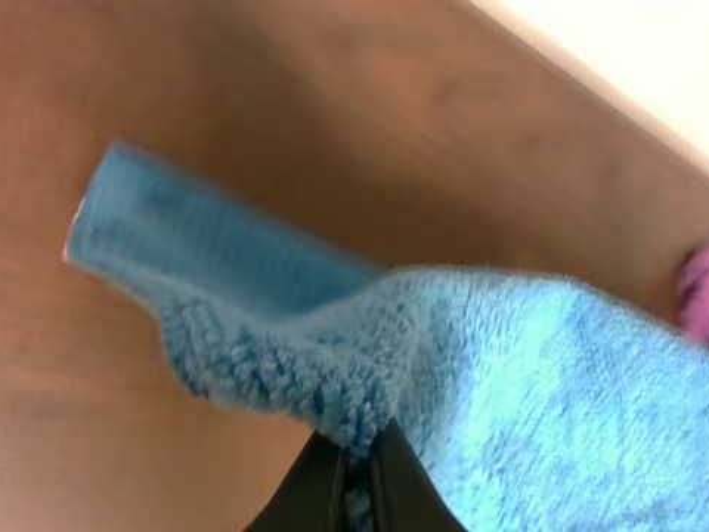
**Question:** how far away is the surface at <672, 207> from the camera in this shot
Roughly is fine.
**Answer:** ~56 cm.

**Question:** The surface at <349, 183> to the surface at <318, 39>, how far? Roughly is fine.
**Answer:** ~9 cm.

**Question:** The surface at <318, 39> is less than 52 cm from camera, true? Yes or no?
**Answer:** Yes.

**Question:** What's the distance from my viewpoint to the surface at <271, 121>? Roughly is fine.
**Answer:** ~28 cm.

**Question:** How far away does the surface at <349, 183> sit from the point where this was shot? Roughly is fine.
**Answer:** ~31 cm.

